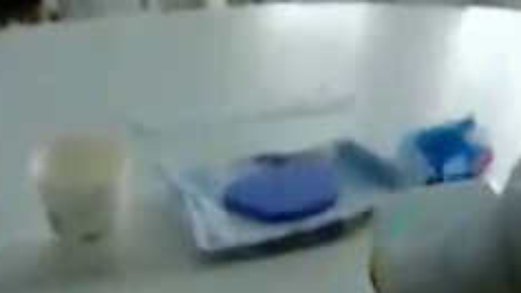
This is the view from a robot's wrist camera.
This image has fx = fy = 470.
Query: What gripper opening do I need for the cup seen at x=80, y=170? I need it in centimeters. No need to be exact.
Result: 6 cm
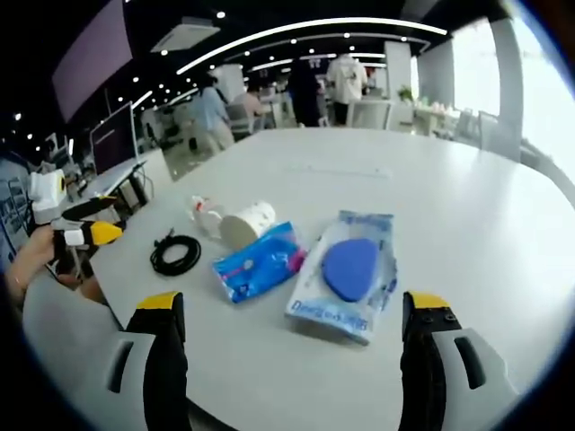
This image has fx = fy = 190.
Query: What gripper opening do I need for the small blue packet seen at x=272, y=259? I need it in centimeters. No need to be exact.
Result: 7 cm
